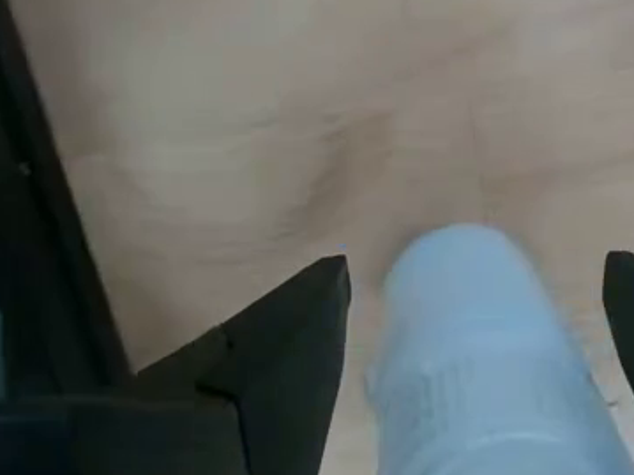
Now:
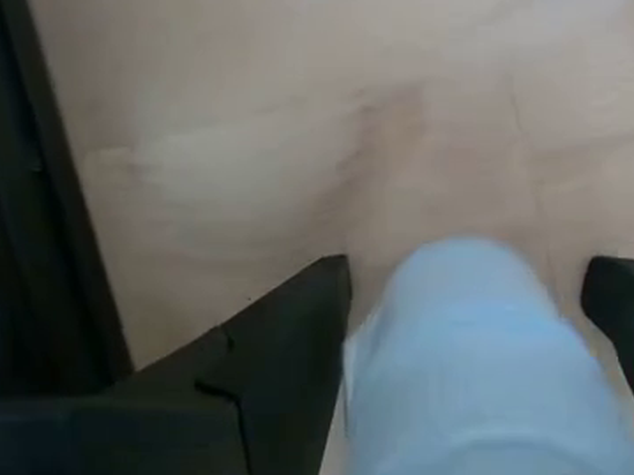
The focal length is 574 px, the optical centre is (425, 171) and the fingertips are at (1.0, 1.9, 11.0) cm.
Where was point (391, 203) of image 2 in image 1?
[357, 217]
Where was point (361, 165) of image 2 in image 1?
[331, 181]
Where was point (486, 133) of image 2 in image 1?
[448, 159]
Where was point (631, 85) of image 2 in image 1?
[582, 125]
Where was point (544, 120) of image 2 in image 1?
[501, 152]
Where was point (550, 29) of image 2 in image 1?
[513, 69]
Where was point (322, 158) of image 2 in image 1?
[295, 173]
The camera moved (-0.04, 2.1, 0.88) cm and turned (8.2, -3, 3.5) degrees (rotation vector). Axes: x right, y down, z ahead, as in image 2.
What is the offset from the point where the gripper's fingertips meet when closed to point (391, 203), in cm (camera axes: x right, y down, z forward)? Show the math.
Match in image 1: (357, 217)
Lens distortion: small
Without the rotation = (357, 217) rotated by (-8.2, 3, -3.5) degrees = (392, 304)
Disparity in y = 304 - 203 = 101 px
Pixels from centre = 304 - 171 = 133 px
Depth = (focal length * move down - pixels from centre * move ahead) / disparity = (574 * 2.1 - 133 * 0.88) / 101 = (1205.4 - 117.04) / 101 = 1088.36 / 101 = 10.8 cm
Right of the camera = (x - centre x) * depth / focal length = (391 - 425) * 10.8 / 574 = -0.6 cm
Down from the camera = (y - centre y) * depth / focal length = (203 - 171) * 10.8 / 574 = 0.6 cm
Offset = (right, down, depth) - fingertips = (-0.6, 0.6, 10.8) - (1.0, 1.9, 11.0) = (-1.6, -1.3, -0.2) cm
Is that point where the fingertips would close? maybe
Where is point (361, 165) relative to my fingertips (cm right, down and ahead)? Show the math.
Match in image 1: (331, 181)
Lens distortion: small
Without the rotation = (331, 181) rotated by (-8.2, 3, -3.5) degrees = (364, 268)
Disparity in y = 268 - 165 = 103 px
Pixels from centre = 268 - 171 = 97 px
Depth = (focal length * move down - pixels from centre * move ahead) / disparity = (574 * 2.1 - 97 * 0.88) / 103 = (1205.4 - 85.36) / 103 = 1120.04 / 103 = 10.9 cm
Right of the camera = (x - centre x) * depth / focal length = (361 - 425) * 10.9 / 574 = -1.2 cm
Down from the camera = (y - centre y) * depth / focal length = (165 - 171) * 10.9 / 574 = -0.1 cm
Offset = (right, down, depth) - fingertips = (-1.2, -0.1, 10.9) - (1.0, 1.9, 11.0) = (-2.2, -2.0, -0.1) cm
Is that point where the fingertips would close? no
